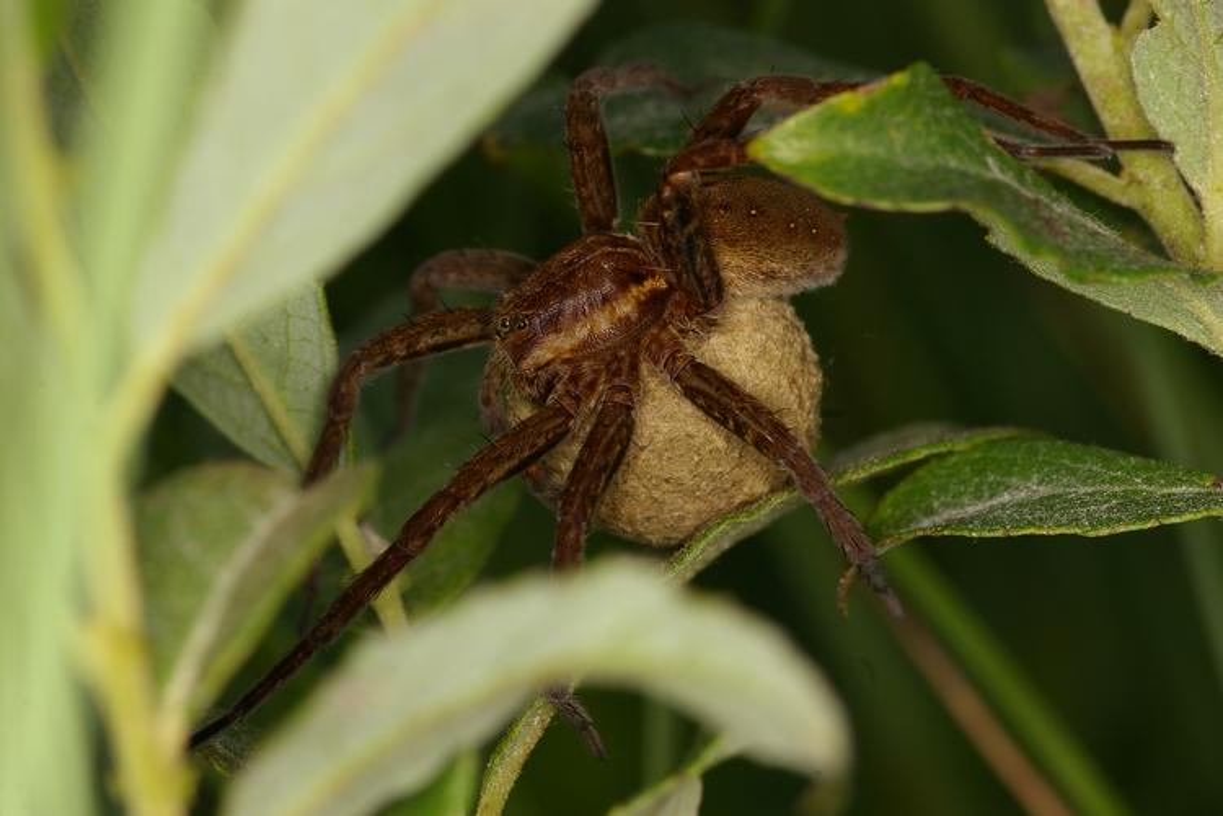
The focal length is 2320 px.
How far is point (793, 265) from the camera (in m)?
0.106
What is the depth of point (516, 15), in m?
0.062
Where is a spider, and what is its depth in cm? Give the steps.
Position in the image: (635, 345)
Opposite edges: (191, 736), (974, 84)
Apparent span = sqrt((974 - 191)^2 + (736 - 84)^2) = 1019 px
Physical span: about 4.7 cm
Depth = focal length * physical span / apparent span = 2320 * 4.7 / 1019 = 10.7 cm
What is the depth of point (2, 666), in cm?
6.3
